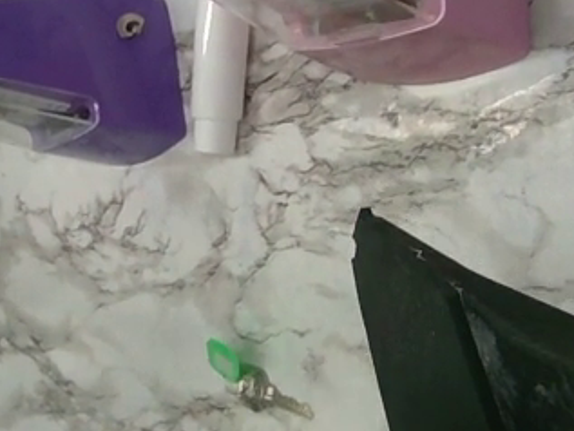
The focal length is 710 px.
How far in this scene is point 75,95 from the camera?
1.344 feet

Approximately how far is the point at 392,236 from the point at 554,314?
0.122ft

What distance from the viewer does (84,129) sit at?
0.425 metres

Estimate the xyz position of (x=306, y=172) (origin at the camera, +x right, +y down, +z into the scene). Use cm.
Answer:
(1.0, -2.4, 40.3)

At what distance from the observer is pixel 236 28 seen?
1.325 feet

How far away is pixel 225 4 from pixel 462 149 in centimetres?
13.6

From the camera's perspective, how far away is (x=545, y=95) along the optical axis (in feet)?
1.058

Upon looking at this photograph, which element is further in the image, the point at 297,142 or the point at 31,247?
the point at 31,247

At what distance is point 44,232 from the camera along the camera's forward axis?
57.1cm

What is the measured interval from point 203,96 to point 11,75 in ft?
0.365

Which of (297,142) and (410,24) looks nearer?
(410,24)

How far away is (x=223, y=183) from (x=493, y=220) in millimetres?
168

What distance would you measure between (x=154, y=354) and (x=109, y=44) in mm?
211

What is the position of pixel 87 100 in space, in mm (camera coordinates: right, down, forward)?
(-120, -69, 415)

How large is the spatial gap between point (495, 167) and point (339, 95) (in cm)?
9.2

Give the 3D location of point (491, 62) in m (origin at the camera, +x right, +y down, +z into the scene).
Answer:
(0.090, -0.068, 0.326)

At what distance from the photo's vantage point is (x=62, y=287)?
0.557 metres

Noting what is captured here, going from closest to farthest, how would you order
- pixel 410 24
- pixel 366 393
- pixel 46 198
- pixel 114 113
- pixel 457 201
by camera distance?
pixel 410 24 < pixel 457 201 < pixel 366 393 < pixel 114 113 < pixel 46 198

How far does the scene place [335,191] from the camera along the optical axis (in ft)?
1.286

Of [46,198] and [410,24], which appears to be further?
[46,198]

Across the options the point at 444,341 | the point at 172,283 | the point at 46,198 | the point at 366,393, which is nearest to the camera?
the point at 444,341

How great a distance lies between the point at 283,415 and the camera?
0.422m

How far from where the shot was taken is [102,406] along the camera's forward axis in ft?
1.733
